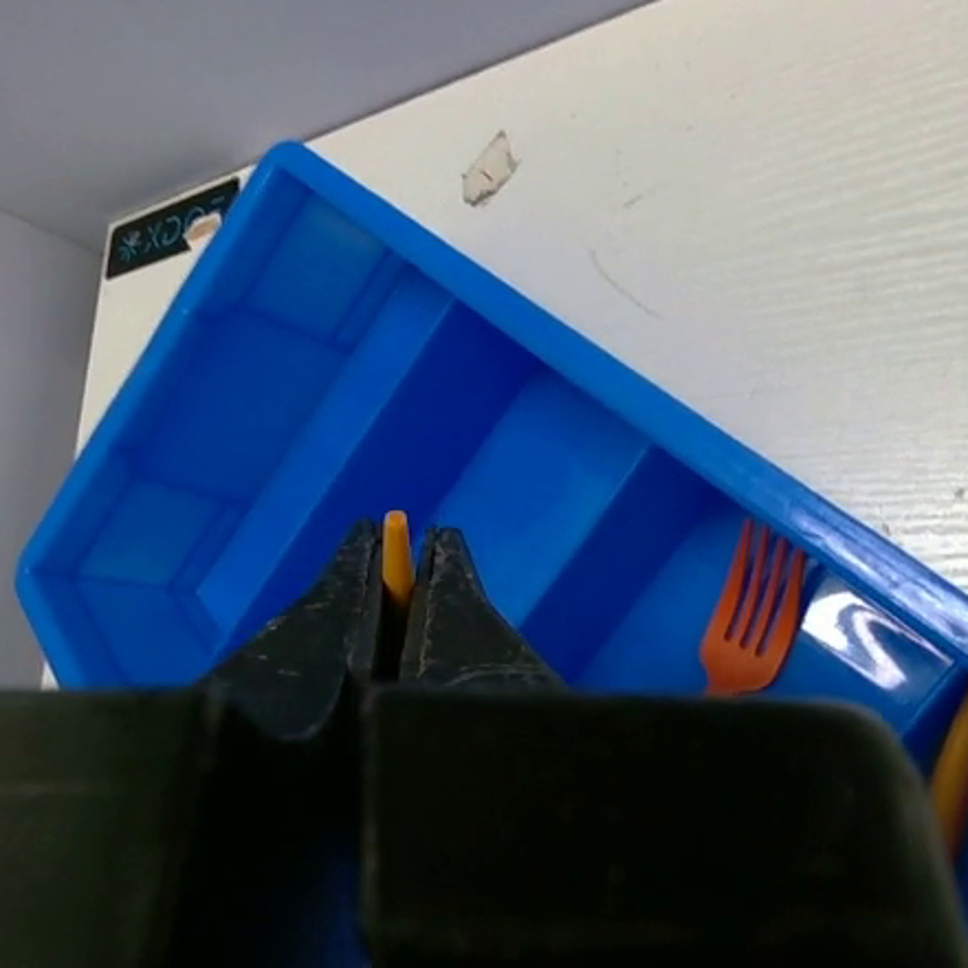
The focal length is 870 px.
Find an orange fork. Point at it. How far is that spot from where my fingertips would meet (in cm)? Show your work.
Where the fingertips would meet: at (411, 545), depth: about 14.9 cm
Orange fork: at (751, 632), depth: about 24.4 cm
Ahead = object depth - fingertip depth = 24.4 - 14.9 = 9.5 cm
Right of the fingertips: about 9.3 cm
Down from the fingertips: about 3.5 cm
Total distance = sqrt(ahead^2 + right^2 + down^2) = sqrt(9.5^2 + 9.3^2 + 3.5^2) = 13.7 cm
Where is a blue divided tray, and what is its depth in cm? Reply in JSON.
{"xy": [339, 372], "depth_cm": 36.4}
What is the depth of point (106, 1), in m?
0.34
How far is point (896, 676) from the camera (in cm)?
22.1
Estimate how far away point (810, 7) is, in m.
0.29
